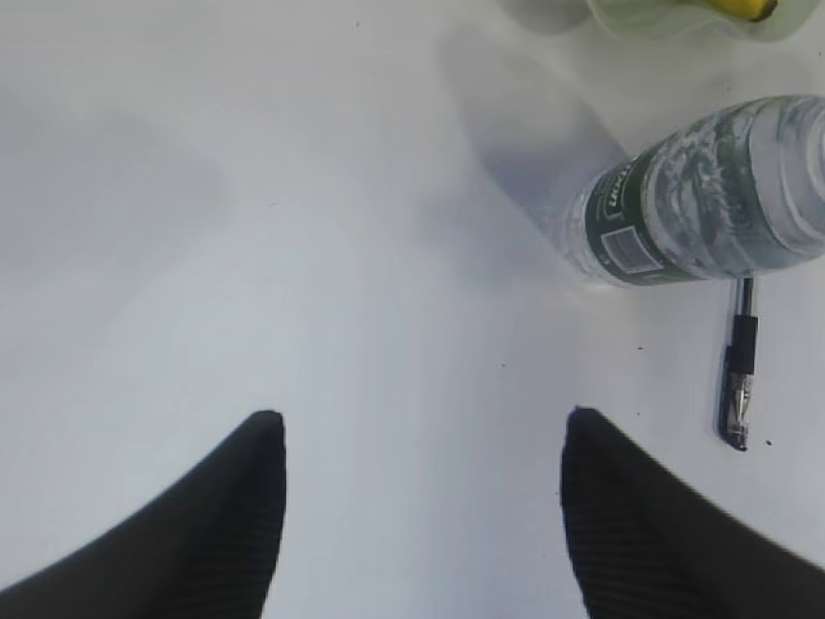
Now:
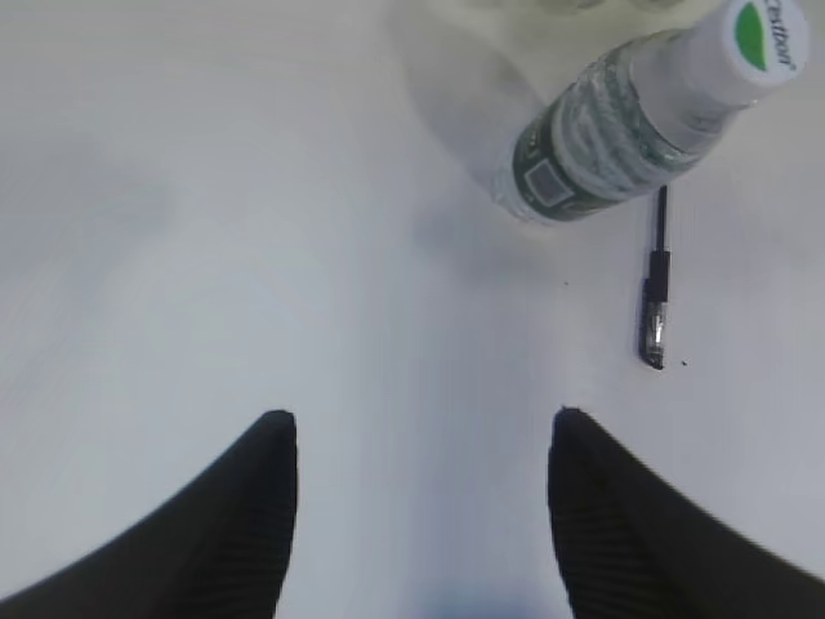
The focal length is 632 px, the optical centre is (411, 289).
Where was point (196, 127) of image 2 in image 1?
[235, 170]
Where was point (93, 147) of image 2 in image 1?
[124, 191]
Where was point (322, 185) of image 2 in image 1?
[370, 235]
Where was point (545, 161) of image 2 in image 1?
[631, 228]
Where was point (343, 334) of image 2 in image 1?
[387, 402]
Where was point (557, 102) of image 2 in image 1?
[647, 160]
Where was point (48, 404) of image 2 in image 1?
[67, 472]
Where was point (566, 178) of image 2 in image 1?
[655, 250]
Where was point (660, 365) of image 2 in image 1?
[743, 447]
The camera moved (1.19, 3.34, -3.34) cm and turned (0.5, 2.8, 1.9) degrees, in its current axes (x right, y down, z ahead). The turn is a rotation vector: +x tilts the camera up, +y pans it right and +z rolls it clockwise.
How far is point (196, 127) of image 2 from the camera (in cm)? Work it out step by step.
In image 1: (235, 170)
Lens distortion: small
With the camera's turn undone = (235, 170) rotated by (-0.5, -2.8, -1.9) degrees = (198, 180)
Parallax in y = 180 - 127 = 53 px
Pixels from centre = 180 - 289 = -109 px
Depth = (focal length * move down - pixels from centre * move ahead) / parallax = (632 * 3.34 - (-109) * (-3.34)) / 53 = (2110.88 - 364.06) / 53 = 1746.82 / 53 = 33.0 cm
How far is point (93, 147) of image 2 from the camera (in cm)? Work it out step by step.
In image 1: (124, 191)
Lens distortion: small
With the camera's turn undone = (124, 191) rotated by (-0.5, -2.8, -1.9) degrees = (83, 205)
Parallax in y = 205 - 147 = 58 px
Pixels from centre = 205 - 289 = -84 px
Depth = (focal length * move down - pixels from centre * move ahead) / parallax = (632 * 3.34 - (-84) * (-3.34)) / 58 = (2110.88 - 280.56) / 58 = 1830.32 / 58 = 31.6 cm
